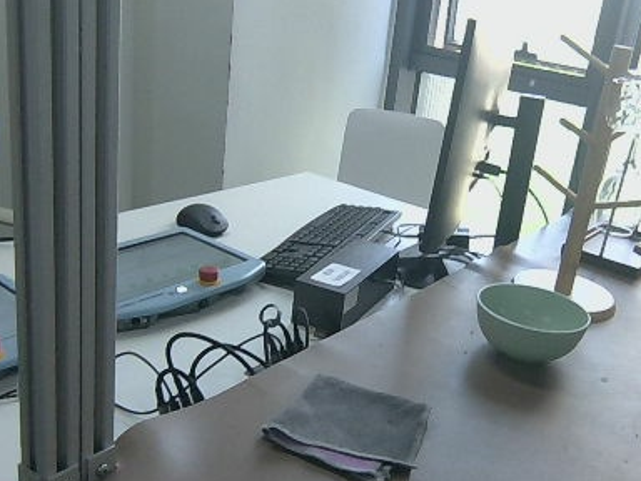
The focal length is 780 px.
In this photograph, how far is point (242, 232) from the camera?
1300 mm

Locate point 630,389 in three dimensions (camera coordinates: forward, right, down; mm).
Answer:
(776, 321, 155)

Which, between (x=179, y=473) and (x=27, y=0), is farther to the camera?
(x=179, y=473)

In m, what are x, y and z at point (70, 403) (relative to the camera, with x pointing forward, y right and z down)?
(0.558, -0.175, 0.115)

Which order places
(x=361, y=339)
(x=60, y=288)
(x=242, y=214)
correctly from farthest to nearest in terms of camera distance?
1. (x=242, y=214)
2. (x=361, y=339)
3. (x=60, y=288)

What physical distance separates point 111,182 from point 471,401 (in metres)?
0.390

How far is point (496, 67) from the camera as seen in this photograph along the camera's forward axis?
46.47 inches

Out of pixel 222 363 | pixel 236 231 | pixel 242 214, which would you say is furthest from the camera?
pixel 242 214

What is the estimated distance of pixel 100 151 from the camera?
0.535 meters

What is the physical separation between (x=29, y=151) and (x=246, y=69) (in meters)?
2.113

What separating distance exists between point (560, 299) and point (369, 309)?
29.7cm

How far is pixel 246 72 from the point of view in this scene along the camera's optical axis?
100.42 inches

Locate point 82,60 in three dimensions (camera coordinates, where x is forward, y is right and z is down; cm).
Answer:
(49.9, -14.5, -10.9)

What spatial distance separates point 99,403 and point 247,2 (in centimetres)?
205.9

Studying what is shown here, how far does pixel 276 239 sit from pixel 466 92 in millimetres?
412

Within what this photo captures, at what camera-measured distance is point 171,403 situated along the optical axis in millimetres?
783

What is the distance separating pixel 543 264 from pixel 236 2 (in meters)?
1.624

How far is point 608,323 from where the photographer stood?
92.2cm

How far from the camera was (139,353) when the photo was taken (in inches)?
36.15

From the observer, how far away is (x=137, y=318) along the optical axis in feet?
3.192

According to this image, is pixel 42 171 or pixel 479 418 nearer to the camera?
pixel 42 171

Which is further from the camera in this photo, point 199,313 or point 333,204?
point 333,204

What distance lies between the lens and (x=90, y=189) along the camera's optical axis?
1.728 ft
